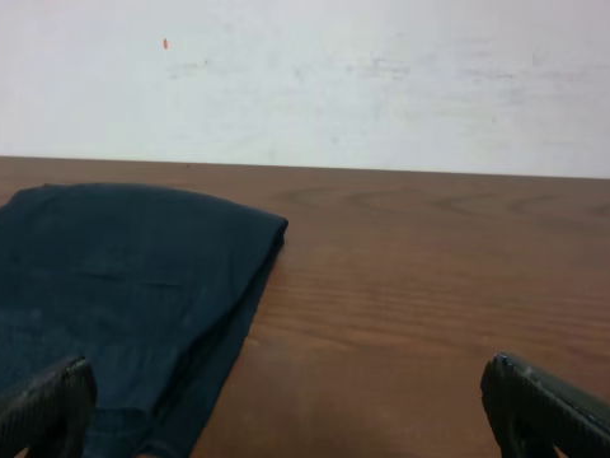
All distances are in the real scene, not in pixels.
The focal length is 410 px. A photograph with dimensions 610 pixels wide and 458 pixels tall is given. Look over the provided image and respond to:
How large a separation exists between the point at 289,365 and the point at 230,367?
4.3 cm

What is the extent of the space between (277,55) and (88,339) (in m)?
0.414

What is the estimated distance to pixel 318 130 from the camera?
0.582 metres

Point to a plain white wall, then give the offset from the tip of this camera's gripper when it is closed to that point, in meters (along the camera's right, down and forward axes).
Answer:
(416, 76), offset (0.149, -0.232, 0.448)

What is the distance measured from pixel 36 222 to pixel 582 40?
64.4 centimetres

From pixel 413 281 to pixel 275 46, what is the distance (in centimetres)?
34.4

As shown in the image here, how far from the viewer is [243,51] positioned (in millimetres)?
531

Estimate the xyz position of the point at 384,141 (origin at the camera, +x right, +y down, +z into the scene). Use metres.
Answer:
(0.112, -0.123, 0.589)

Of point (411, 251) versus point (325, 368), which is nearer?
point (325, 368)

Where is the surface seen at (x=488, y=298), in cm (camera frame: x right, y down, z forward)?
(16.7, 6.3, 38.0)

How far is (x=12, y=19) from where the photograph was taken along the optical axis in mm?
520

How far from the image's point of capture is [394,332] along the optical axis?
338 millimetres

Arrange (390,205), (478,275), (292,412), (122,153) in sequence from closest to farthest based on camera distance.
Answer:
1. (292,412)
2. (478,275)
3. (390,205)
4. (122,153)

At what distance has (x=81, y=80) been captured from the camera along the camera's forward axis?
0.556m

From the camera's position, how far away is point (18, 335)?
265 millimetres

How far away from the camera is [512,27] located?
51.2 centimetres

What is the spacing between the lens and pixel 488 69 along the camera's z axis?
53.7 cm

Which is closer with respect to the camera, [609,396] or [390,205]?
[609,396]
